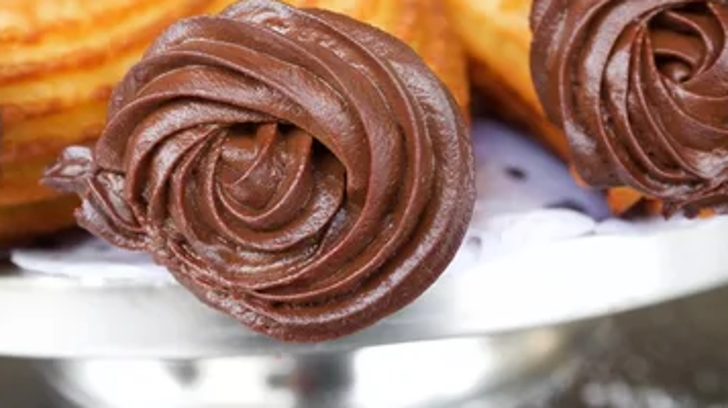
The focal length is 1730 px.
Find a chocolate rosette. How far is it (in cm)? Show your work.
Position in the image: (284, 168)
Edge pixels: (68, 151), (472, 205)
Span in pixels = √((472 - 68)² + (205 - 151)²) = 408 px
Real span ≈ 5.1 cm
Distance from the camera = focal length × real span / span in pixels = 1730 × 5.1 / 408 = 21.6 cm
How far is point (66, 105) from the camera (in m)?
0.26
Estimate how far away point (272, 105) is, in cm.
21.4
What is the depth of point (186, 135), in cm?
22.0
